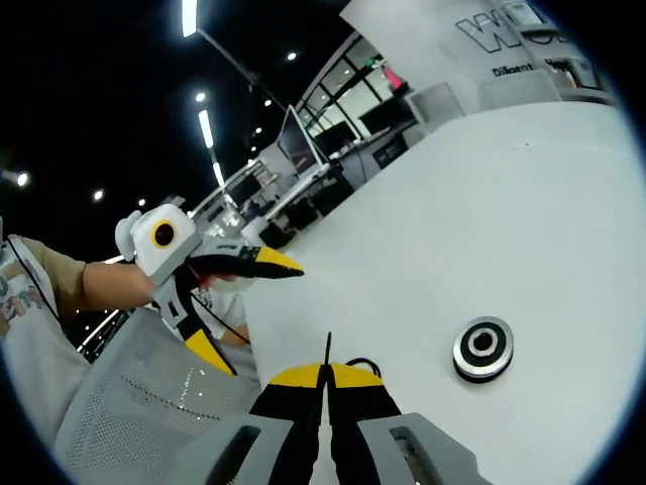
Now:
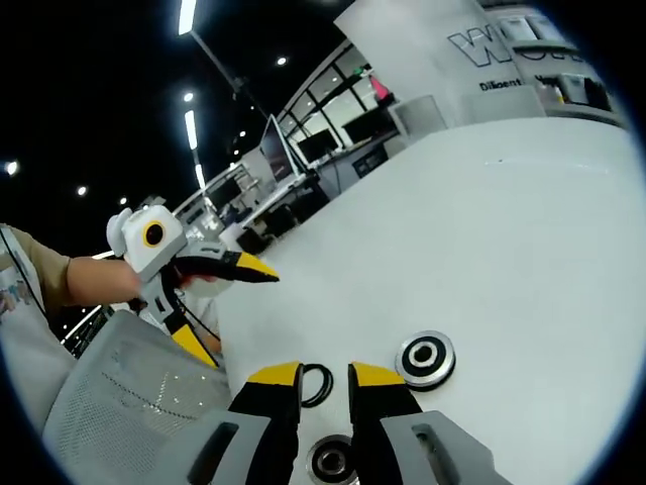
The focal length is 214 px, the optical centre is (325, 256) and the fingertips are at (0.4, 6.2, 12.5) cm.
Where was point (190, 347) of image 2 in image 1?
[204, 353]
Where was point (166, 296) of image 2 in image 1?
[179, 299]
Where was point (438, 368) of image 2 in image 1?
[498, 358]
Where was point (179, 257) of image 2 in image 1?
[193, 256]
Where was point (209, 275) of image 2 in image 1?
[227, 274]
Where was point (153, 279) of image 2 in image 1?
[167, 281]
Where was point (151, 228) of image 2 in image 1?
[161, 229]
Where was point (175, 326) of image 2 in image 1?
[188, 332]
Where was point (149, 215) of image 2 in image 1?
[158, 215]
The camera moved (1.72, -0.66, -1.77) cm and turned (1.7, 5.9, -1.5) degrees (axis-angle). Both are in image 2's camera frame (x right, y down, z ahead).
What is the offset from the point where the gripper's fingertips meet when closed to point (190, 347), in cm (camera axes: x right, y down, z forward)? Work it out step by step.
In image 1: (204, 353)
Lens distortion: too large to triangulate
Depth ≈ 14.3 cm
Right of the camera ≈ -11.5 cm
Down from the camera ≈ 7.6 cm
From the fingertips = (right, down, depth) − fingertips = (-11.5, 7.6, 14.3) − (0.4, 6.2, 12.5) = (-11.9, 1.4, 1.8) cm
Would the fingertips close on that exact spot? no
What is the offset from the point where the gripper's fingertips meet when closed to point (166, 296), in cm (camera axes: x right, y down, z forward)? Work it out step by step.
In image 1: (179, 299)
Lens distortion: too large to triangulate
Depth ≈ 16.8 cm
Right of the camera ≈ -16.0 cm
Down from the camera ≈ 4.0 cm
From the fingertips = (right, down, depth) − fingertips = (-16.0, 4.0, 16.8) − (0.4, 6.2, 12.5) = (-16.4, -2.2, 4.3) cm
Would the fingertips close on that exact spot? no
